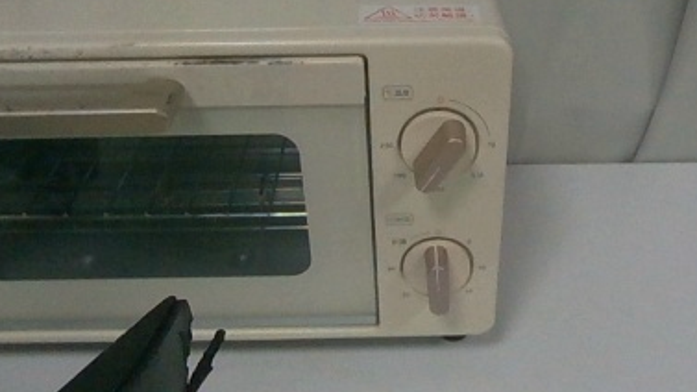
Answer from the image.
(1) On which side, left or right, of the fingers is the handle seen at (137,108)?
Solution: Measured against the claw, the handle seen at (137,108) lies left.
(2) Suppose you drive the end effector forward by 30 cm. Would you still come up short of the handle seen at (137,108)? Return a boolean.
Solution: False
